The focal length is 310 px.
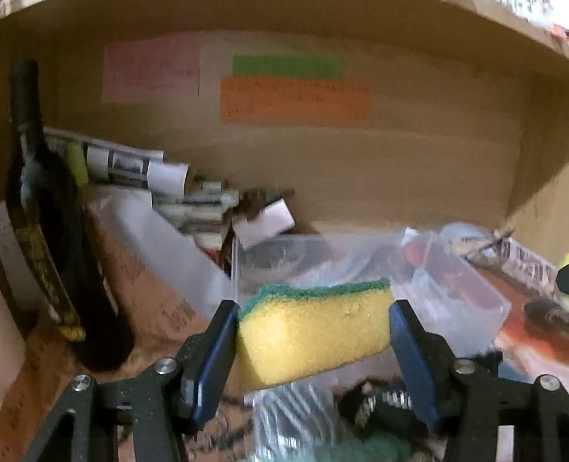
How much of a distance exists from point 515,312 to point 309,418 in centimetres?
33.5

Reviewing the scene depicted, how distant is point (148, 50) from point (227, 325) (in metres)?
0.40

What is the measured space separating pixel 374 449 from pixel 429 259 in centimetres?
28.3

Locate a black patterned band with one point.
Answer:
(381,400)

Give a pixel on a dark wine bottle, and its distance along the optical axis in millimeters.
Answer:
[52, 231], 196 millimeters

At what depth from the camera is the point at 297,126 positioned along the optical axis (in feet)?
1.32

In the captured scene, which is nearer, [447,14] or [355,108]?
[447,14]

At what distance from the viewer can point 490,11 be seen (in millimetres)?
155

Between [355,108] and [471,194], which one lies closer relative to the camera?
[355,108]

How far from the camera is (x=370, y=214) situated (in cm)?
46.7

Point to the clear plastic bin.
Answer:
(456, 296)

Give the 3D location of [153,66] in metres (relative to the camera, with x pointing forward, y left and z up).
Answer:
(0.342, 0.182, 0.219)

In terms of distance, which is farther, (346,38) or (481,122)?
(481,122)

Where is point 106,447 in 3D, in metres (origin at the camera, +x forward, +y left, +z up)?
(0.053, 0.047, -0.054)

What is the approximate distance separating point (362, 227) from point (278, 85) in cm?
25.0

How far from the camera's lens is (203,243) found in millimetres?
339

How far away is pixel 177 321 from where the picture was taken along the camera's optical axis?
272mm

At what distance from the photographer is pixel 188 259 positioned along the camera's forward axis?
0.32 m

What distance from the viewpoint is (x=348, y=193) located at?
45.0 cm

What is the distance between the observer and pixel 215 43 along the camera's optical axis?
0.34m
